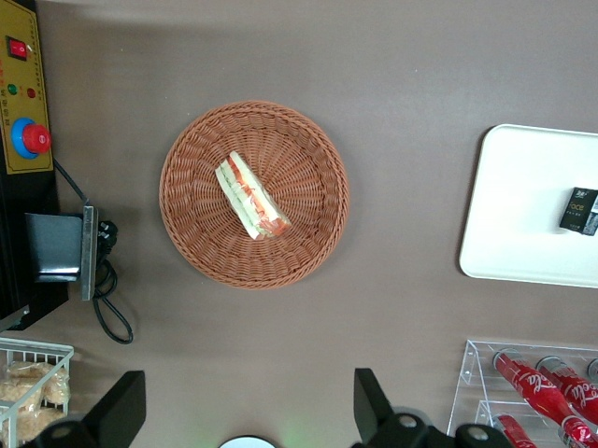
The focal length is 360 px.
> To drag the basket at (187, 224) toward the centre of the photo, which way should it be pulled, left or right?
right
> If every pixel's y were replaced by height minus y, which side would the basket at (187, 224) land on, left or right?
left
